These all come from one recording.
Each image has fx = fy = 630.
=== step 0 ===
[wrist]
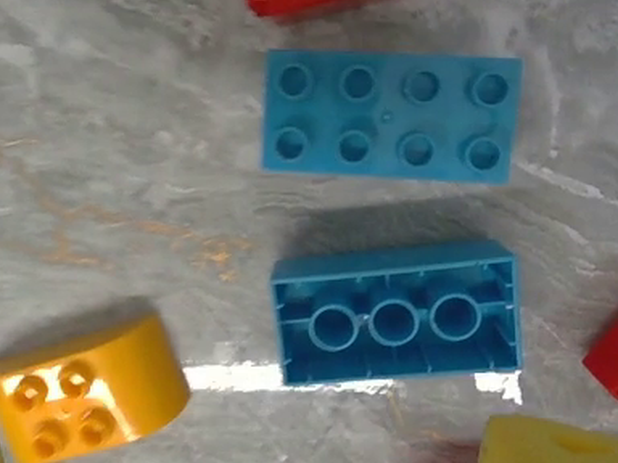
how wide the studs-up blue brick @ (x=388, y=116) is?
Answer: Roughly 0.031 m
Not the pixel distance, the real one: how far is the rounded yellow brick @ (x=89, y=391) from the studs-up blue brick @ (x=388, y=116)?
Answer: Roughly 0.117 m
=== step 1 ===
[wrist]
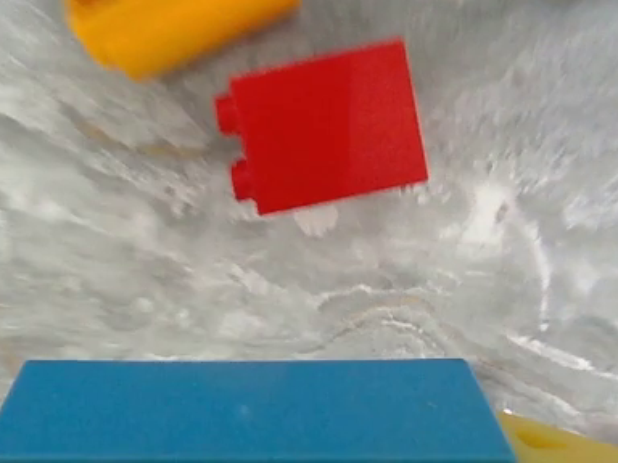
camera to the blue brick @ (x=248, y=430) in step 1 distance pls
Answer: Roughly 0.072 m
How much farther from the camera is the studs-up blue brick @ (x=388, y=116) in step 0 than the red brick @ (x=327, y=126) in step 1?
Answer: 0.023 m
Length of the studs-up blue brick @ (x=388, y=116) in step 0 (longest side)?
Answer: Roughly 0.062 m
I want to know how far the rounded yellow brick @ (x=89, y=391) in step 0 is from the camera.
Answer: Roughly 0.187 m
